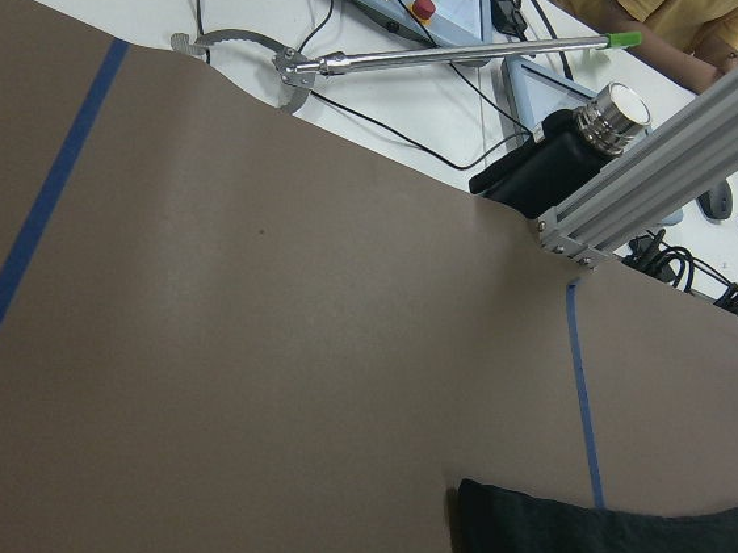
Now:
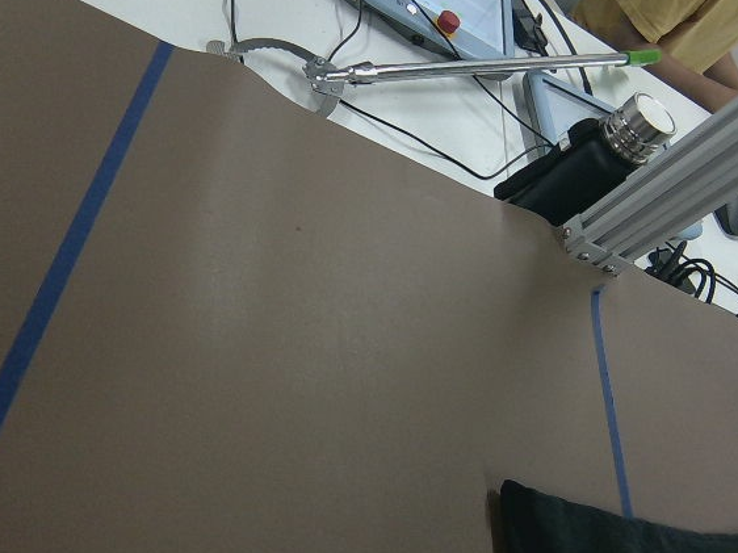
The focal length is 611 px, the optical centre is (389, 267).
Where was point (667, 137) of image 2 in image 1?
[642, 127]
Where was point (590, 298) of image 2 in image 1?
[565, 292]
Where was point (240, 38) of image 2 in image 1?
[207, 30]
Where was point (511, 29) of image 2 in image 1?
[489, 13]
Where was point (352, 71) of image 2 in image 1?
[323, 62]
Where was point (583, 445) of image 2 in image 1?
[556, 443]
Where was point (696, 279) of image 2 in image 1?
[676, 266]
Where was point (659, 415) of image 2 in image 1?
[635, 409]
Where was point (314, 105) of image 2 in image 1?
[283, 99]
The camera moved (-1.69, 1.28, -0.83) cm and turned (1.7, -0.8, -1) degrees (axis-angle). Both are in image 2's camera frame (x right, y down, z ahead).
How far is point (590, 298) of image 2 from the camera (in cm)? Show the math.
In image 1: (565, 292)
Lens distortion: small
Without the rotation = (565, 292) rotated by (-1.7, 0.8, 1) degrees = (574, 313)
Parallax in x = 574 − 590 = -16 px
Pixels from centre = 574 − 389 = 185 px
Depth = (focal length × move right − pixels from centre × move ahead) ÷ parallax = (611 × (-1.69) − 185 × (-0.83)) ÷ (-16) = (-1032.59 − (-153.55)) ÷ (-16) = -879.04 ÷ (-16) = 54.9 cm
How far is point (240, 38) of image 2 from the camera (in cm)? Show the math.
In image 1: (207, 30)
Lens distortion: small
Without the rotation = (207, 30) rotated by (-1.7, 0.8, 1) degrees = (222, 49)
Parallax in x = 222 − 240 = -18 px
Pixels from centre = 222 − 389 = -167 px
Depth = (focal length × move right − pixels from centre × move ahead) ÷ parallax = (611 × (-1.69) − (-167) × (-0.83)) ÷ (-18) = (-1032.59 − 138.61) ÷ (-18) = -1171.2 ÷ (-18) = 65.1 cm
